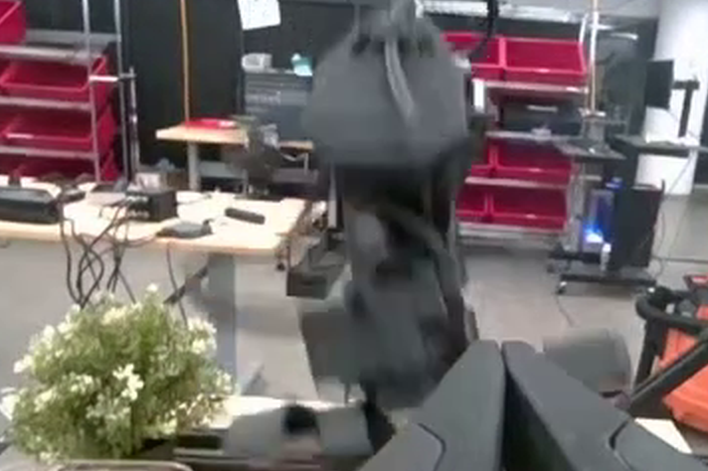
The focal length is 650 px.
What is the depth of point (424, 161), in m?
0.252
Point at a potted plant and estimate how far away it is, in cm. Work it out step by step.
Location: (128, 384)
Edges: (116, 301), (119, 458)
Size in pixels = √((119 − 116)² + (458 − 301)²) = 157 px
Real size ≈ 14.8 cm
Depth = focal length × real size ÷ size in pixels = 650 × 14.8 ÷ 157 = 61.3 cm
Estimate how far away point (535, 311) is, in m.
3.703
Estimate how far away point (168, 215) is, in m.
2.079
